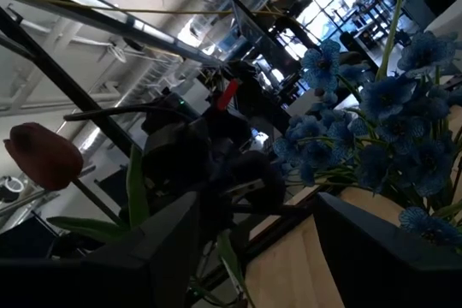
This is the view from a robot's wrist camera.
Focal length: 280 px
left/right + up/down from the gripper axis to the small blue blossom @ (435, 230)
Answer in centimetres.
10.4 cm right, then 4.0 cm down
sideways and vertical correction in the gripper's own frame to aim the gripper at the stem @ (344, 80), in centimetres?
7.1 cm right, then 3.5 cm up
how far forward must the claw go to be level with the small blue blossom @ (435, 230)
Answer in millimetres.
roughly 37 mm
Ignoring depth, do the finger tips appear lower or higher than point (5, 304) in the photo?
higher
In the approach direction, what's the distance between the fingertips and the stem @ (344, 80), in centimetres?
roughly 11.6 cm
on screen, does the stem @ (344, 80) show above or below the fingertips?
above
